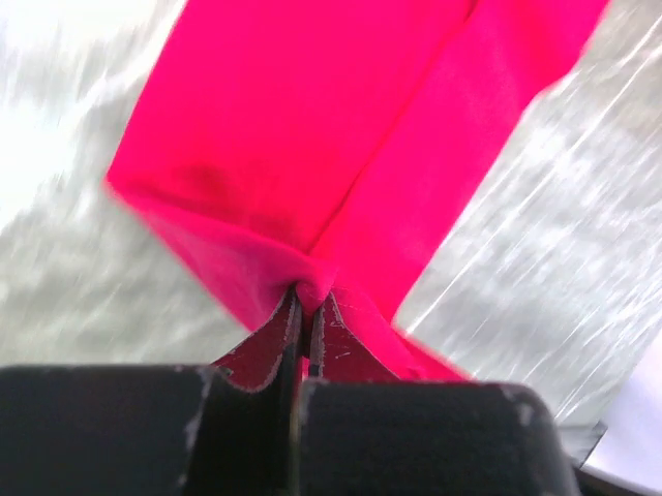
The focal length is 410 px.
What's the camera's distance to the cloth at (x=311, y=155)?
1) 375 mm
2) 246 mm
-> 2
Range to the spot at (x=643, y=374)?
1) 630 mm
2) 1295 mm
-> 1
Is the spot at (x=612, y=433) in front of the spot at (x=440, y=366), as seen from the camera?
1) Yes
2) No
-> 2
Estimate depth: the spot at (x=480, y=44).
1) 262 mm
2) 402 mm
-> 1
